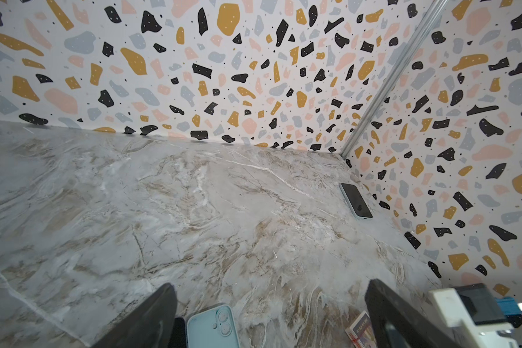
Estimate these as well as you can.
**relative position of the pale blue phone case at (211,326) wrt fingertips in gripper coords
Reply in plain English.**
The gripper-frame move from the fingertips to the pale blue phone case is 96 millimeters to the left, 259 millimeters down and 132 millimeters forward.

